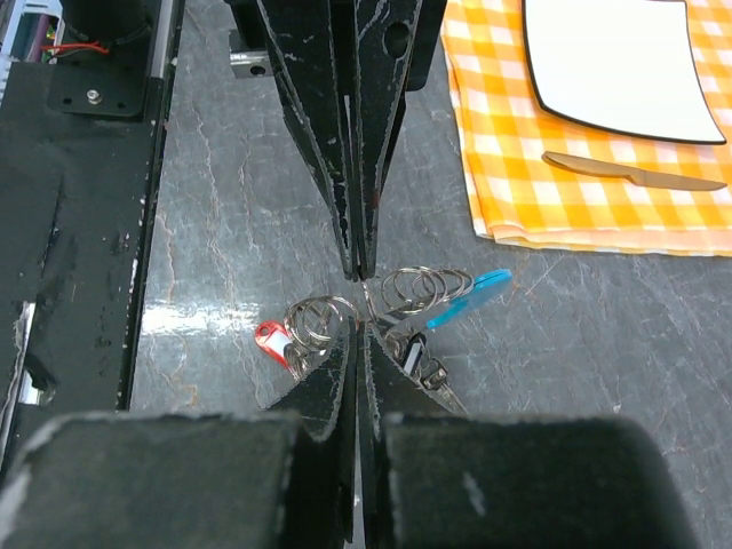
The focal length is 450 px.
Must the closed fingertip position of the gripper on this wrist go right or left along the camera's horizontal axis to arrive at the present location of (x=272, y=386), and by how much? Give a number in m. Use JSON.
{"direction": "left", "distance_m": 0.063}

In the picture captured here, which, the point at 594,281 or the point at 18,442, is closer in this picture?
the point at 18,442

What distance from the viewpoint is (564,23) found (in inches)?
19.69

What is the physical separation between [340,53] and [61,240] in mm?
292

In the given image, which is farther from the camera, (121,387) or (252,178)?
(252,178)

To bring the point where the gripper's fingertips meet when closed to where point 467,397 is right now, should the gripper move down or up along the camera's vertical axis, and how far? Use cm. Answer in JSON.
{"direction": "down", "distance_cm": 7.2}

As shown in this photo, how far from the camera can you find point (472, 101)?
440 millimetres

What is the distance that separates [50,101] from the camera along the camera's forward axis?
353mm

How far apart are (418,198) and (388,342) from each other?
0.135m

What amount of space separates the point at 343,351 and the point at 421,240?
0.271 metres

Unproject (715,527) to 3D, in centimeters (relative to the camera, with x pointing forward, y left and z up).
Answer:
(34.0, -26.9, -19.3)

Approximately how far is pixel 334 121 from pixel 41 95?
0.353 metres

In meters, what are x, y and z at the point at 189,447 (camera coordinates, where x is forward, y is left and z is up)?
(0.033, 0.013, -0.013)

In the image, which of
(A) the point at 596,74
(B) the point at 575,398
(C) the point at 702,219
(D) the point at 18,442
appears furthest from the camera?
(A) the point at 596,74

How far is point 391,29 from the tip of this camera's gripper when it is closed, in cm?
9.3

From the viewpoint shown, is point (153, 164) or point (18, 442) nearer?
point (18, 442)

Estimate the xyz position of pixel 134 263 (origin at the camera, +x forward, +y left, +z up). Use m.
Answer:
(0.327, 0.169, 0.009)

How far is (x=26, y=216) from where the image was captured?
1.058 feet

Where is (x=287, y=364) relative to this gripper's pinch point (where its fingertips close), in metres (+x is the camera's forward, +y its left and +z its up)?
(0.170, 0.052, -0.042)

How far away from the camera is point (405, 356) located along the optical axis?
0.335 m

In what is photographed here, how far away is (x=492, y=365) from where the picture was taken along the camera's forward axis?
0.353 metres

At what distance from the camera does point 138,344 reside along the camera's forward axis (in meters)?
0.310

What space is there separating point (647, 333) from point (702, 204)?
0.170 metres

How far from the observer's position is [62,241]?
32.2cm

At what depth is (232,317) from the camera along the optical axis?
1.077 ft

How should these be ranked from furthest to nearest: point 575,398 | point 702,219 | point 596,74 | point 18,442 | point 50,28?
point 596,74, point 702,219, point 50,28, point 575,398, point 18,442

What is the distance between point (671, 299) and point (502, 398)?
20.3cm
